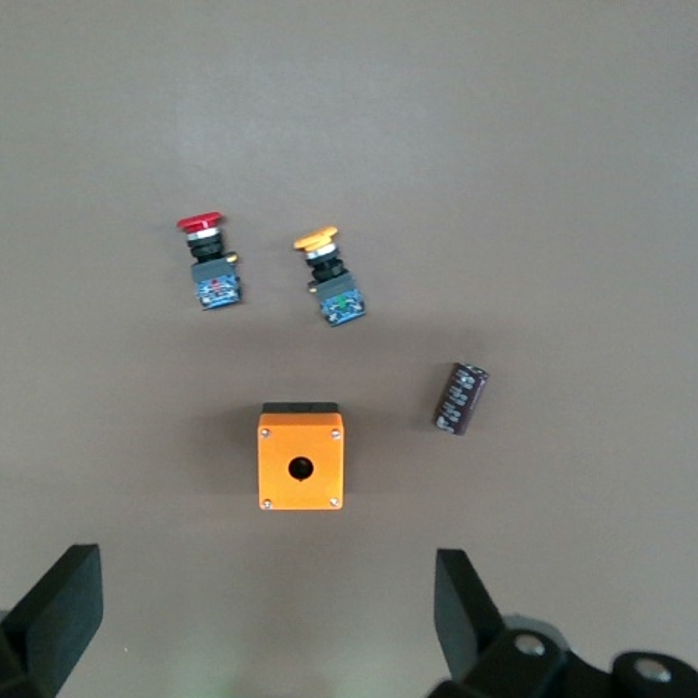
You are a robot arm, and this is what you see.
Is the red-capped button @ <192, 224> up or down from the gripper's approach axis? Move up.
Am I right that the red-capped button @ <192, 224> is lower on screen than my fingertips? No.
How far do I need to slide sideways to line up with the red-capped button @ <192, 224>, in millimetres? Around 84 millimetres left.
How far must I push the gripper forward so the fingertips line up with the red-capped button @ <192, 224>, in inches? Estimated 12.6 inches.
